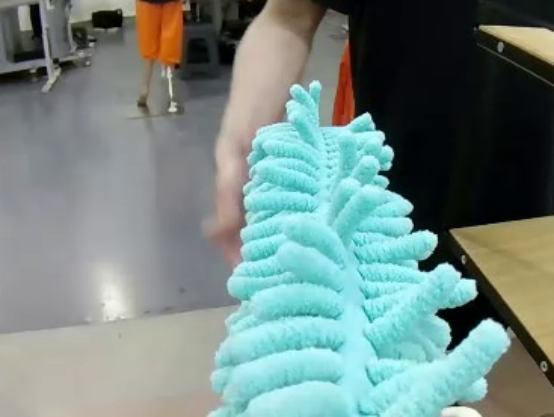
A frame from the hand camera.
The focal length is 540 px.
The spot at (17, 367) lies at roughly 168.3 centimeters from the camera.
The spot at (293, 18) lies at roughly 57.1 centimeters from the camera.
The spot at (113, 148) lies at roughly 317.9 centimeters from the camera.
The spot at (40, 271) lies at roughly 216.6 centimeters from the camera.
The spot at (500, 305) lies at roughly 38.4 centimeters from the camera.
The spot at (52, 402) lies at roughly 156.1 centimeters from the camera.
